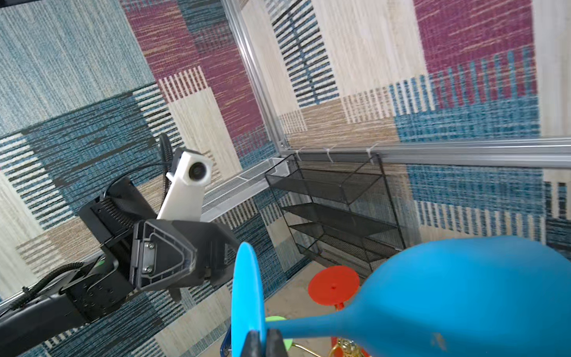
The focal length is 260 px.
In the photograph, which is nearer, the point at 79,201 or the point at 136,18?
the point at 79,201

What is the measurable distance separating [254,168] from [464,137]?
568 millimetres

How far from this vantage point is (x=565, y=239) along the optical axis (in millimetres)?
447

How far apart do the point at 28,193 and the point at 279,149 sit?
68.7 cm

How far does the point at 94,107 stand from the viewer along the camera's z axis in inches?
24.97

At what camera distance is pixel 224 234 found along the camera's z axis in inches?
11.11

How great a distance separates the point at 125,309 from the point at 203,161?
2.144ft

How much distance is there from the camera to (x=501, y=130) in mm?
446

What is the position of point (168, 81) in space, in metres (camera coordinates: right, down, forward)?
(-0.331, -0.252, 0.731)

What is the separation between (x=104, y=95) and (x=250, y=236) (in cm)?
57.3

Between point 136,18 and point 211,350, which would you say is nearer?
point 136,18

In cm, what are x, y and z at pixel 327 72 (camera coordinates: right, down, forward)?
(9.5, -23.0, 64.8)

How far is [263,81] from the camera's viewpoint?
33.94 inches

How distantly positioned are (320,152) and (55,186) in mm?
673

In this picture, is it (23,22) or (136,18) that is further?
(136,18)

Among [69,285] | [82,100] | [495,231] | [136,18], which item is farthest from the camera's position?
[136,18]

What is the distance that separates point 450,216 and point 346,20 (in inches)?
16.98

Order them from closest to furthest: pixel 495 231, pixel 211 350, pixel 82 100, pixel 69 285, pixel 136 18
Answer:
pixel 69 285 → pixel 495 231 → pixel 82 100 → pixel 136 18 → pixel 211 350

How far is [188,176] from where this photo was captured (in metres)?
0.290

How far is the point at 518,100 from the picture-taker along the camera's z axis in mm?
414

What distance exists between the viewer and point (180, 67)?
74.9cm

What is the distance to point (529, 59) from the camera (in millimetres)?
386

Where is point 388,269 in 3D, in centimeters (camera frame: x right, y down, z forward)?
(4.9, 4.1, 12.9)
